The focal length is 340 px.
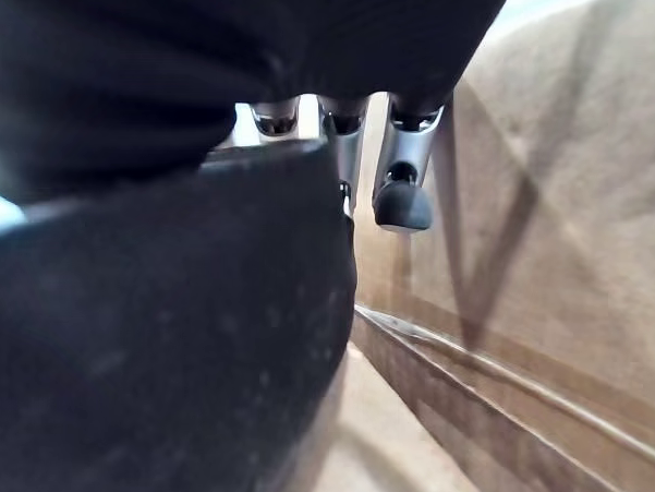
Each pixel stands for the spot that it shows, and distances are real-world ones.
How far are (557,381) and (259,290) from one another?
0.10m

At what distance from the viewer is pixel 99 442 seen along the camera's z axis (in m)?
0.06

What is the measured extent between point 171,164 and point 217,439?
0.06 metres

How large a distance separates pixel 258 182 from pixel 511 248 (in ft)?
0.32

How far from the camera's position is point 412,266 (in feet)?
0.55

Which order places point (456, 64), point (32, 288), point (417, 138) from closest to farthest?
point (32, 288), point (456, 64), point (417, 138)

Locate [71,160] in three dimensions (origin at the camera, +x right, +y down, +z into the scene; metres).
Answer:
(-0.039, -0.013, 0.051)

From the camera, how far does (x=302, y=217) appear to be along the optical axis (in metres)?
0.08

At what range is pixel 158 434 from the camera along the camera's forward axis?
0.07 m

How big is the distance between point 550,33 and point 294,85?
0.10 metres

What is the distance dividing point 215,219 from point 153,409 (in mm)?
37

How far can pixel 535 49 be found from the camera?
0.12m

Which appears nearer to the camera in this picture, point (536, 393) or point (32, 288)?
point (32, 288)

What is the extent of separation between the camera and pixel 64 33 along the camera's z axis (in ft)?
0.14

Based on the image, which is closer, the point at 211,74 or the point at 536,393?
the point at 211,74

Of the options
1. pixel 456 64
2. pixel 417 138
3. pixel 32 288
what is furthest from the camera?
pixel 417 138

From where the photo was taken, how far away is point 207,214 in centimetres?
6.4

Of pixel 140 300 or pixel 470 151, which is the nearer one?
pixel 140 300

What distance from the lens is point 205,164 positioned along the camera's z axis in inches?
2.46

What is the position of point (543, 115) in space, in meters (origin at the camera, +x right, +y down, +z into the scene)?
(0.070, -0.043, 0.118)

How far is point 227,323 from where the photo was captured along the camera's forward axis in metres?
0.07

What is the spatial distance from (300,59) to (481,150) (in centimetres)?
9.6

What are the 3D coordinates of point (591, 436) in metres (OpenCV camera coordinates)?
(0.081, 0.059, 0.108)
